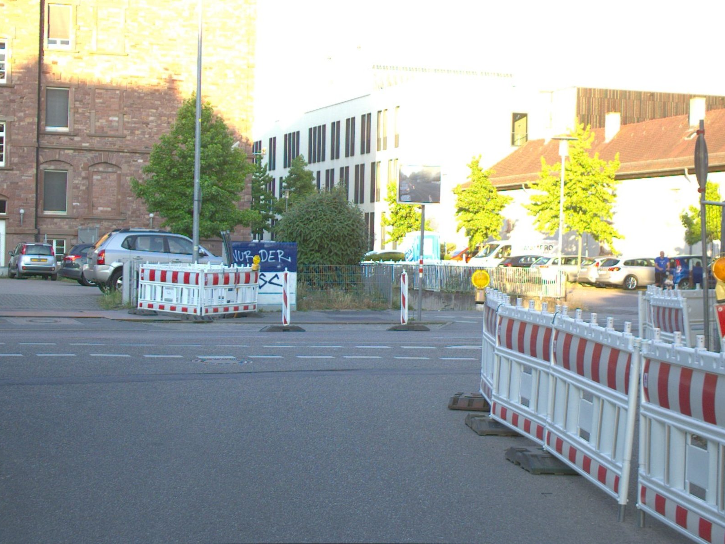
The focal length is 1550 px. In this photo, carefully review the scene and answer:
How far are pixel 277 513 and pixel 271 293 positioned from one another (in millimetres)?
25078

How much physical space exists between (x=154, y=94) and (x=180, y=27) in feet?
11.1

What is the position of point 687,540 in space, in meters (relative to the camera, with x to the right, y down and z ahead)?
(1.73, 1.42, 8.32)

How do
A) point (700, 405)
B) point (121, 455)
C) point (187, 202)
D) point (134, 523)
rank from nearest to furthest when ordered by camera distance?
point (700, 405), point (134, 523), point (121, 455), point (187, 202)

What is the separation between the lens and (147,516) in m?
9.43

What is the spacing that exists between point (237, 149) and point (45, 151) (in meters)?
10.1

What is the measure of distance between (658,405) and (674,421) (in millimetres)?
288

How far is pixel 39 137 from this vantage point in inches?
2778

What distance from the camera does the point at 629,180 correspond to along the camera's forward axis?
74.2 m

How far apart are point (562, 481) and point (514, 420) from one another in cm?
186

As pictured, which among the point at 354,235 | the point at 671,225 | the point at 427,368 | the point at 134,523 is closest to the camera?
the point at 134,523

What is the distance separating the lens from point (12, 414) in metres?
14.5

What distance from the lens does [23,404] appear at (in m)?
15.3

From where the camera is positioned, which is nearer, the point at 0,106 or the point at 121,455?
the point at 121,455

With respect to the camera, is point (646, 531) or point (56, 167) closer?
point (646, 531)

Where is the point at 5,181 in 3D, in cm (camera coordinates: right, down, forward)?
(-1618, -407, 7012)

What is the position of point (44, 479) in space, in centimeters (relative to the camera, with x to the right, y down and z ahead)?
(-226, 146, 1096)

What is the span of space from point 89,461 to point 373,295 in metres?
27.9

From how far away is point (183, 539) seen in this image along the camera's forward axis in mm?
8671

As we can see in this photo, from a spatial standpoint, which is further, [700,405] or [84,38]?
[84,38]

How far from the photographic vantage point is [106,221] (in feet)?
237

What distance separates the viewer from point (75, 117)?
7184 centimetres

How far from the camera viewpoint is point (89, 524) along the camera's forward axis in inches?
358
